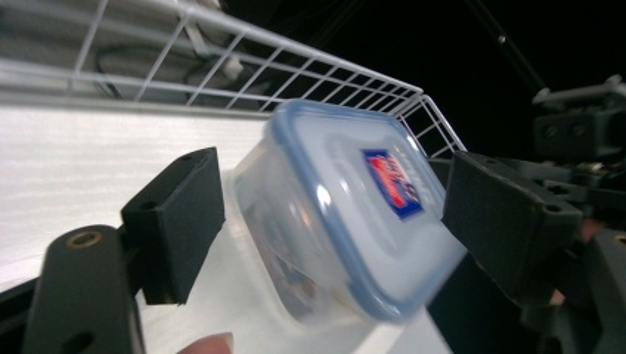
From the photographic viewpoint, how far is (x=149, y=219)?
0.072 m

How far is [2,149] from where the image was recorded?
24.6cm
